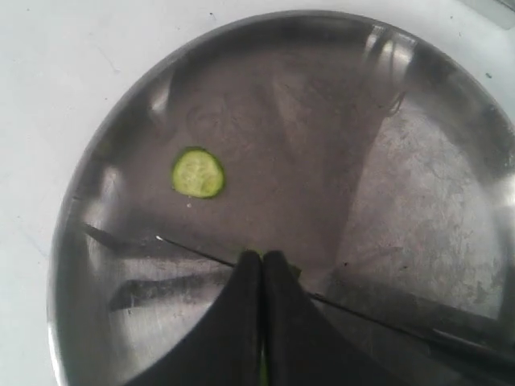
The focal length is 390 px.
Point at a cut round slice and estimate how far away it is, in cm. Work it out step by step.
Pixel: (199, 172)
Edge pixels: (171, 172), (223, 172)
Span in the image = 223 - 171 = 52 px
Physical span ≈ 2.5 cm
Distance from the camera = focal length * physical span / span in the image = 390 * 2.5 / 52 = 18.8 cm
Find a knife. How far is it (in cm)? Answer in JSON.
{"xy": [362, 314], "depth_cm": 21.1}
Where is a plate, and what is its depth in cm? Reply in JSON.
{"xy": [386, 161], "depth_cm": 22.9}
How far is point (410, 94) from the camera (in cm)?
23.6
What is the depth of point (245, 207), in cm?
20.7
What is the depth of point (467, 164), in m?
0.240
